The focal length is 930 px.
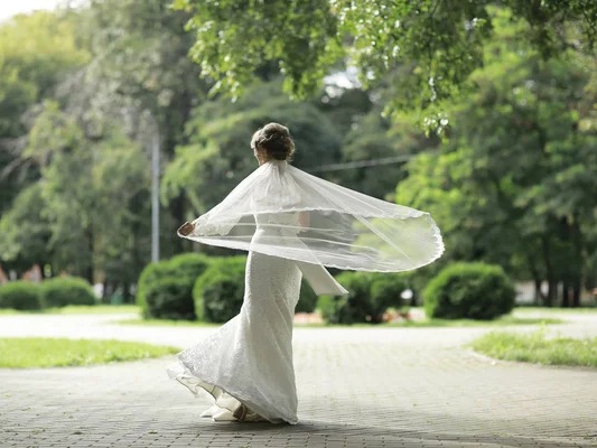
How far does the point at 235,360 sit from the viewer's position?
7.37 metres

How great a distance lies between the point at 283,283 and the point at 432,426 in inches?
65.4

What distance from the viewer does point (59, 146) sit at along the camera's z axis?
145 feet

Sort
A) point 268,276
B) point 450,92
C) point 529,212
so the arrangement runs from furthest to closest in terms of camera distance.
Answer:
point 529,212 → point 450,92 → point 268,276

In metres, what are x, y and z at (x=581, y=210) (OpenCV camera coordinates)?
(10.67, -0.53, 35.00)

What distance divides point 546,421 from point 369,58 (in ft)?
25.3

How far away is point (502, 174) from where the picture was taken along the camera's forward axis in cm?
3686

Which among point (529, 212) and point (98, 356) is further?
point (529, 212)

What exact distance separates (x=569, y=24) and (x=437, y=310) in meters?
10.8

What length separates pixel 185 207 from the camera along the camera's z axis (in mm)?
48573

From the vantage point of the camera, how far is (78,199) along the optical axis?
45934 millimetres

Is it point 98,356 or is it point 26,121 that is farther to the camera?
point 26,121

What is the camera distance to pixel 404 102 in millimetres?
14954

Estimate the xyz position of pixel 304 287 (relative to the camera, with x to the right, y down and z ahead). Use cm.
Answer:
(16, 178, 2602)

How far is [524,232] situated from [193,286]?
1607cm

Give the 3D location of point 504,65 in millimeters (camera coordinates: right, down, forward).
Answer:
(7979, -6136, 35949)

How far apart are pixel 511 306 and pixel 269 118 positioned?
18179 millimetres

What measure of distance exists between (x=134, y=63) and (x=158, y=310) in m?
17.9

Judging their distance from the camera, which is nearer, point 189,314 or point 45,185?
point 189,314

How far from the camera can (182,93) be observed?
145 feet

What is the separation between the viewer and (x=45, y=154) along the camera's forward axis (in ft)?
149

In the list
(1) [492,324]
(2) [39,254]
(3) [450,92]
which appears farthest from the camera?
(2) [39,254]

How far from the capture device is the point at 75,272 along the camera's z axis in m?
56.2
